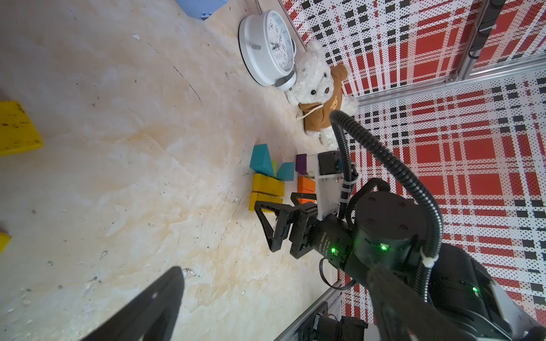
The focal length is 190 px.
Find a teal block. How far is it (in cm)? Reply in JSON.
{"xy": [260, 160], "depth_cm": 33.5}
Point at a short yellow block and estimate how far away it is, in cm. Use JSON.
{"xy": [266, 185], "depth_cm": 35.7}
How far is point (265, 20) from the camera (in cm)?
31.8
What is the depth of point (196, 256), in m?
0.24
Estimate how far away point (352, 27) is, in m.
0.59
